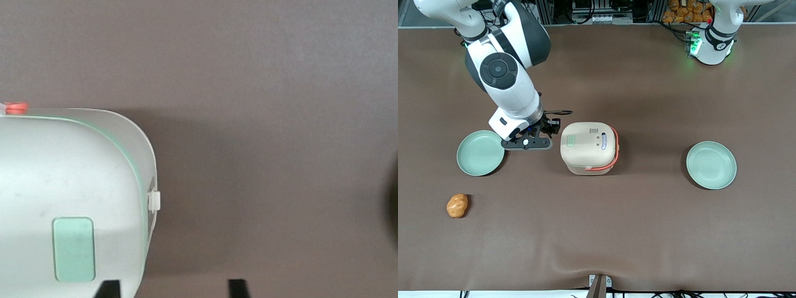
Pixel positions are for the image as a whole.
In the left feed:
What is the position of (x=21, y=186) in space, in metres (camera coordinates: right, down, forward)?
(-0.109, 0.023, 0.240)

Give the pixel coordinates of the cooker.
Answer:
[5, 235]

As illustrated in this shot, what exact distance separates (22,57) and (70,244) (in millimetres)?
245

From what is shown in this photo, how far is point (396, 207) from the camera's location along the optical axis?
0.430m

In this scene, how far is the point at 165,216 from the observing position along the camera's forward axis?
0.435 m

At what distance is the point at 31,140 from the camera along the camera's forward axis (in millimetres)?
244

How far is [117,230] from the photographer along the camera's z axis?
0.252 m

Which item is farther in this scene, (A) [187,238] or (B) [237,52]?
(A) [187,238]

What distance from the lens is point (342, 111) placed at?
1.355 feet

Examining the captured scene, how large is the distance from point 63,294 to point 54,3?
0.288 metres

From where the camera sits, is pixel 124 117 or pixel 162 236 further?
pixel 162 236

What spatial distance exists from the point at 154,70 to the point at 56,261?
226 millimetres

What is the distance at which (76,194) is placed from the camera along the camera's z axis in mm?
243

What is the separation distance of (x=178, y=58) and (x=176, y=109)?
53 mm

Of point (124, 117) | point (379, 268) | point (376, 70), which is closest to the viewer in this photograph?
point (124, 117)

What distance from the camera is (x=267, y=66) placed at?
1.334 feet

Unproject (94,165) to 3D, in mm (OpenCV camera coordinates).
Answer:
(-65, 10, 245)

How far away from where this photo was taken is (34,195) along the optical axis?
0.792ft
